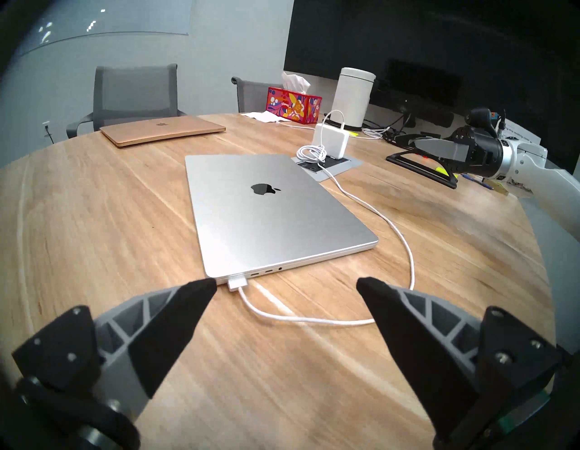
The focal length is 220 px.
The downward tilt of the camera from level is 35°.
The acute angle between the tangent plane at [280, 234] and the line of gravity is 88°.
